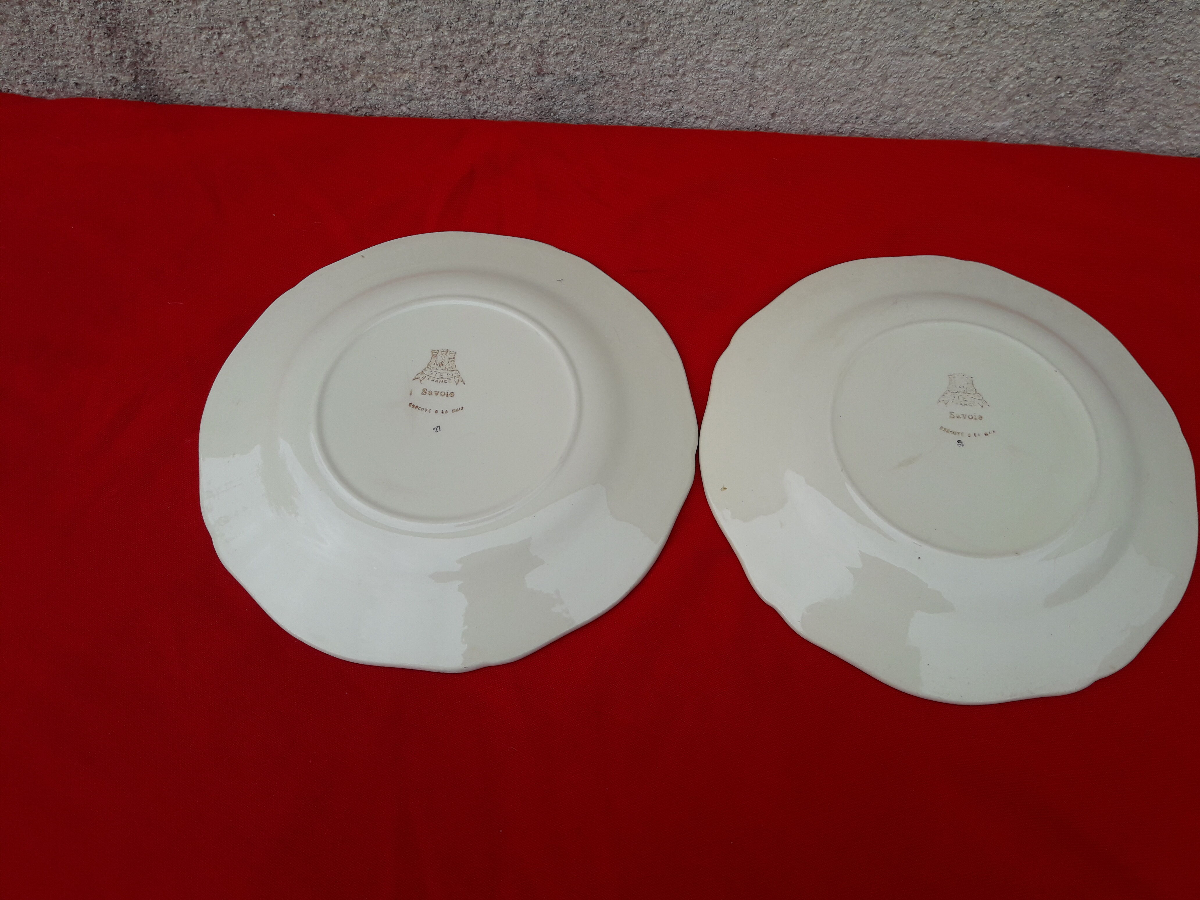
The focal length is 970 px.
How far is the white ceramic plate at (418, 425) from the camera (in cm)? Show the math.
Endpoints: (199, 450), (695, 450)
True span ~ 24.6 cm
Span in the image = 695 - 199 = 496 px
Depth = focal length * true span / span in the image = 970 * 24.6 / 496 = 48.1 cm
